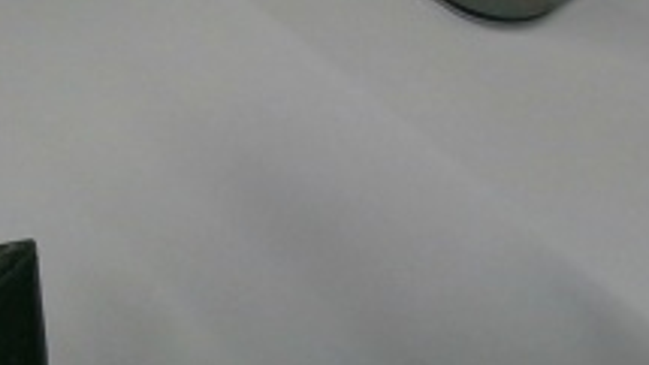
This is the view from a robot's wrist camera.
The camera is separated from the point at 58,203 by 6 inches.
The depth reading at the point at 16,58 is 7 inches.
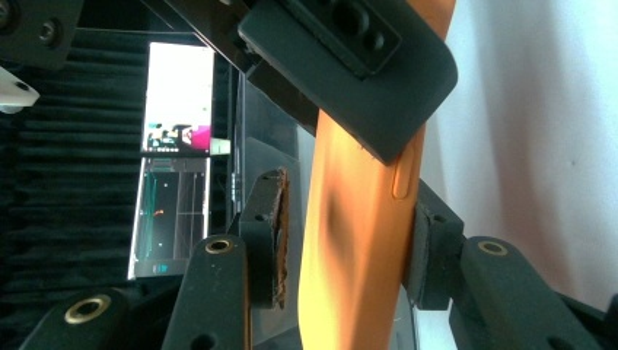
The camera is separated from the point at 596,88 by 4 inches.
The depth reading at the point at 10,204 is 67 inches.
